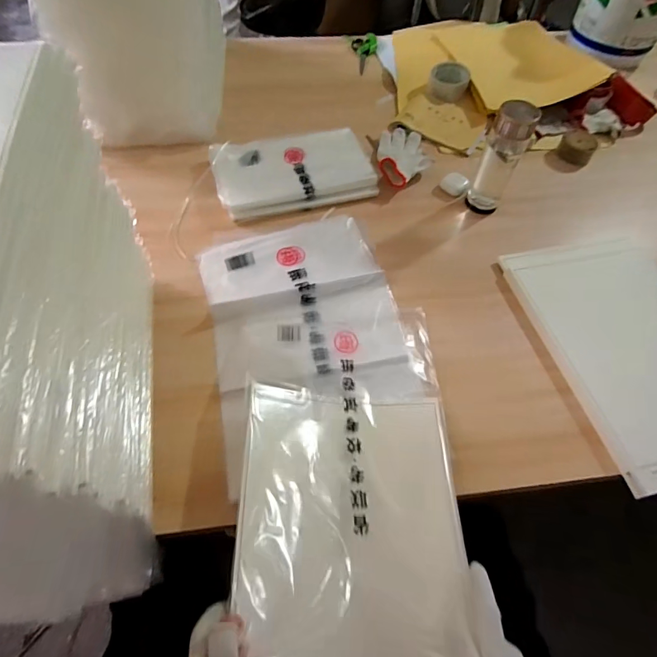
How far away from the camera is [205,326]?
0.653 m

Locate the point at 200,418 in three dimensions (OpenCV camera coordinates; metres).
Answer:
(-0.178, 0.125, 0.577)

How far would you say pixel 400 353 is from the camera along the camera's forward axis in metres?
0.629

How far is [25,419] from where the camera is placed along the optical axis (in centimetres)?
26.6

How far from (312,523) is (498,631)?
0.673 ft

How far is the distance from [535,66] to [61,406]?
1.177m

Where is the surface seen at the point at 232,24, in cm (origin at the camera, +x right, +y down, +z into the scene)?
(-44.5, -140.5, 192.5)

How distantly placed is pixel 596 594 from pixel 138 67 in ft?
6.146

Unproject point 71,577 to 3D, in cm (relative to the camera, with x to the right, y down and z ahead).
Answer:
(-18.8, 18.2, 30.5)

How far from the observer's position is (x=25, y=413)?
0.268 m

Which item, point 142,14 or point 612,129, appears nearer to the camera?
point 142,14

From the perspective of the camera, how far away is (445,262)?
2.443 feet

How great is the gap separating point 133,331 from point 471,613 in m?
0.493

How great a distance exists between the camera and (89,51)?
28.21 inches

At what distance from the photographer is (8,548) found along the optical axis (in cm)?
24.0

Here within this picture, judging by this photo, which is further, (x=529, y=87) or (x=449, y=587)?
(x=529, y=87)

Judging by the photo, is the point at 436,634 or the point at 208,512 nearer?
the point at 436,634

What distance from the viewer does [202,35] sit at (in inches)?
29.79

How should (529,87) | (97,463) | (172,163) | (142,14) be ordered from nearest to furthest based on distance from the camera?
(97,463)
(142,14)
(172,163)
(529,87)

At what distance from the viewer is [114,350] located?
1.463ft

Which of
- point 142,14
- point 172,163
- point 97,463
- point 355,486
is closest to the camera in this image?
point 97,463

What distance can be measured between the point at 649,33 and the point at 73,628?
2091 mm

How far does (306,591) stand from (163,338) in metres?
0.397
